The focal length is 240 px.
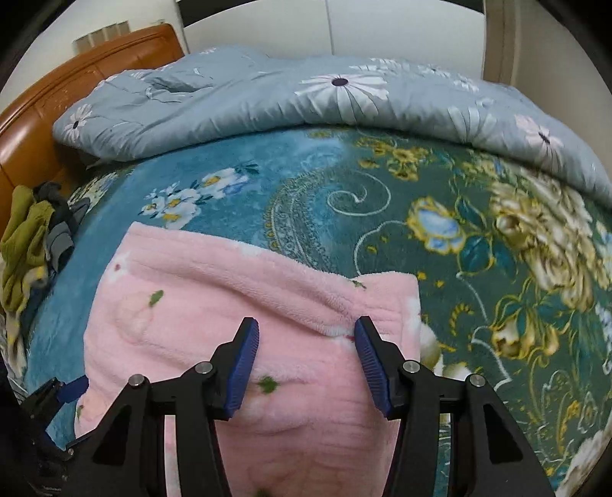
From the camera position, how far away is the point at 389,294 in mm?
132

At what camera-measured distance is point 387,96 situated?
0.326 metres

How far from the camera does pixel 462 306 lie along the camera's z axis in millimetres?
178

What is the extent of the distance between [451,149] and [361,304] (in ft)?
1.242

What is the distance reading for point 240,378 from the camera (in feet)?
0.264

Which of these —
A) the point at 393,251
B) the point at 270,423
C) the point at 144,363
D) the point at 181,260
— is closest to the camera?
the point at 270,423

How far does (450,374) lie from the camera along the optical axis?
0.486ft

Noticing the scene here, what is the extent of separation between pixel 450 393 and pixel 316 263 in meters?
0.182

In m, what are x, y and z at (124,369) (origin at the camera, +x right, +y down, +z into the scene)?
(-0.119, 0.070, 0.109)

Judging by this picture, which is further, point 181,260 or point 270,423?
point 181,260

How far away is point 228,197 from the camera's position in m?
0.322

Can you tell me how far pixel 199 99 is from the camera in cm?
52.5

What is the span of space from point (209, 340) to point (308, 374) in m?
0.056

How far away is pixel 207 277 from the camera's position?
5.37 inches

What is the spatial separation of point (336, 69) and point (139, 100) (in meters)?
0.686

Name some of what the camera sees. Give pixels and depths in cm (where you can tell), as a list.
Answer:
- brown headboard [46, 107]
- blue-green floral blanket [383, 199]: 27.0 cm

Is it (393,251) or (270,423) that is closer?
(270,423)

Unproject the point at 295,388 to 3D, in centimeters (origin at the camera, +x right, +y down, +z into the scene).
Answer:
(-0.5, 5.9, 10.0)
